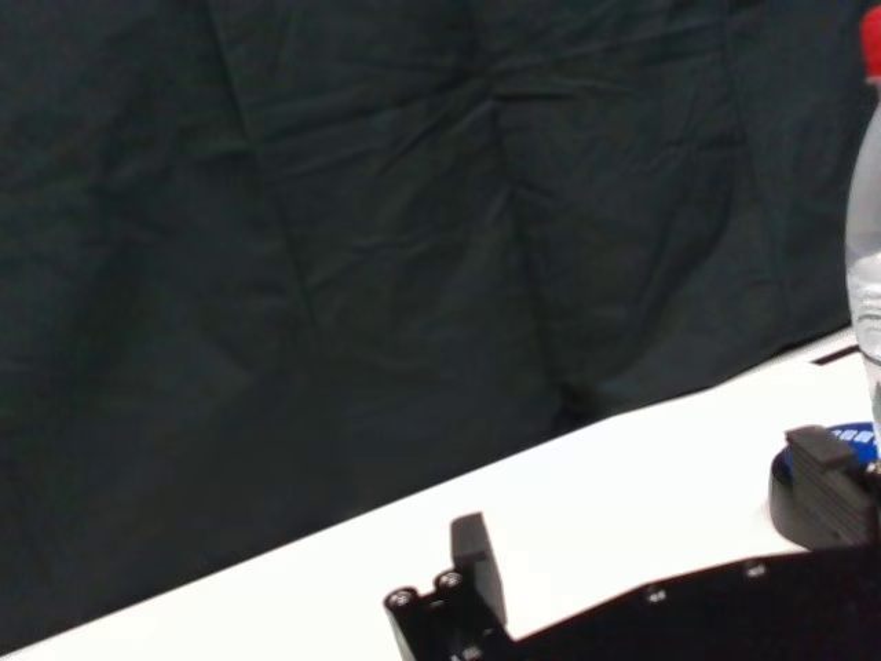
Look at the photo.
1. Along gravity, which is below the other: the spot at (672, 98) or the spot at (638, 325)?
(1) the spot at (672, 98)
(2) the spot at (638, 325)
2
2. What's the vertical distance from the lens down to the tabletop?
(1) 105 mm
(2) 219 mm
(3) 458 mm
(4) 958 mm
2
